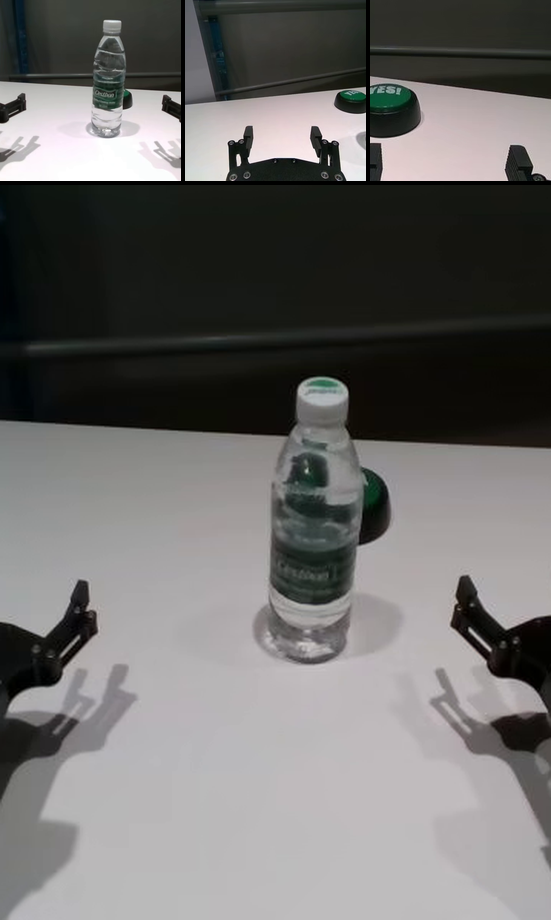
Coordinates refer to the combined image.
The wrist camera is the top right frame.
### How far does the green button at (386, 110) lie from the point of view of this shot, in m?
About 0.331m.

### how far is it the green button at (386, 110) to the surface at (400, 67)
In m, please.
Just about 0.667m.

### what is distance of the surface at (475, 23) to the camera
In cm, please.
90.4cm, roughly.

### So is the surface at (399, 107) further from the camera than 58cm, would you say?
Nope.

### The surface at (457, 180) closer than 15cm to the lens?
Nope.

